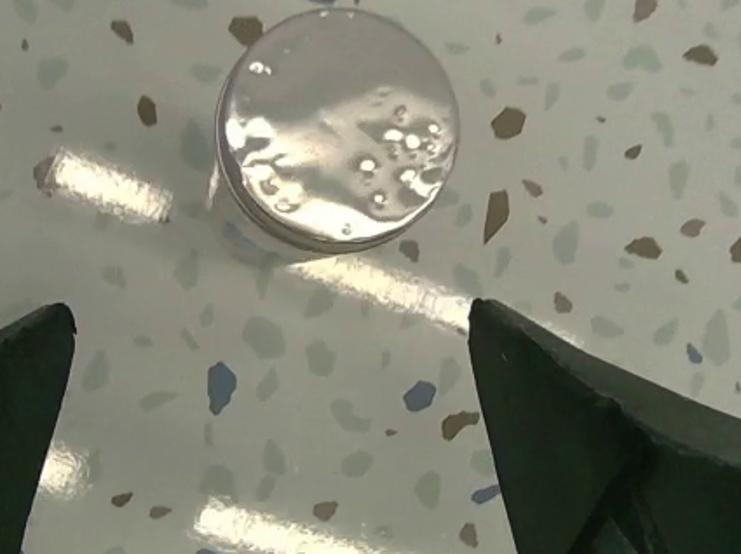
Report the distance the silver-capped jar lies ahead of the fingertips along the gripper's heading.
3.2 cm
Is my end effector aligned on the silver-capped jar inside 1 cm?
No
